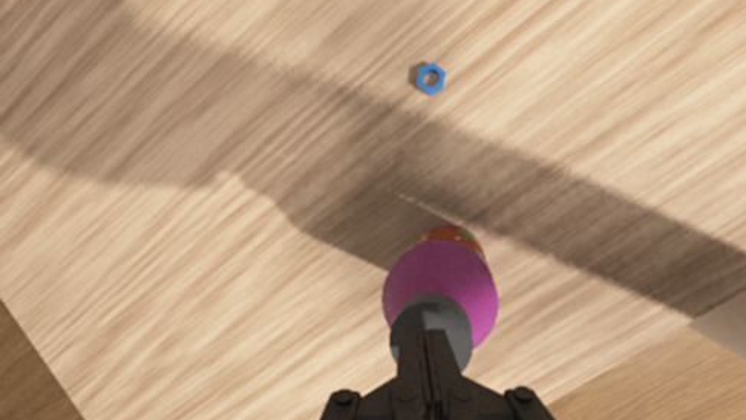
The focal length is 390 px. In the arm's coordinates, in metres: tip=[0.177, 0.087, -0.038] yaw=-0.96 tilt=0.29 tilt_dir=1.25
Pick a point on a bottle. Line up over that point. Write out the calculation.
Bottle: pixel (443, 278)
Going straight down, the gripper lands at: (424, 337)
Offset right in the image: about 0.005 m
Offset up in the image: about 0.016 m
Image right, in the arm's axes = (cos(yaw), sin(yaw)) = (cos(-0.96), sin(-0.96)) = (0.574, -0.819)
Image up, in the arm's axes = (-sin(yaw), cos(yaw)) = (0.819, 0.574)
Move = offset right * image right + offset up * image up = 0.005 * (0.574, -0.819) + 0.016 * (0.819, 0.574) = (0.016, 0.005) m
Target = tip + move = (0.177, 0.087) + (0.016, 0.005) = (0.193, 0.092) m
Distance to move = sqrt(0.016^2 + 0.005^2) = 0.017 m
Lined up already (within 0.02 m)? 0.017 < 0.02, so yes
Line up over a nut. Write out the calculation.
Nut: pixel (425, 72)
Going straight down, the gripper lands at: (424, 337)
Offset right in the image: about -0.013 m
Offset up in the image: about 0.138 m
Image right, in the arm's axes = (cos(yaw), sin(yaw)) = (cos(-0.96), sin(-0.96)) = (0.574, -0.819)
Image up, in the arm's axes = (-sin(yaw), cos(yaw)) = (0.819, 0.574)
Move = offset right * image right + offset up * image up = -0.013 * (0.574, -0.819) + 0.138 * (0.819, 0.574) = (0.106, 0.090) m
Target = tip + move = (0.177, 0.087) + (0.106, 0.090) = (0.283, 0.177) m
Distance to move = sqrt(0.106^2 + 0.090^2) = 0.139 m
Lined up already (within 0.02 m)? 0.139 >= 0.02, so no
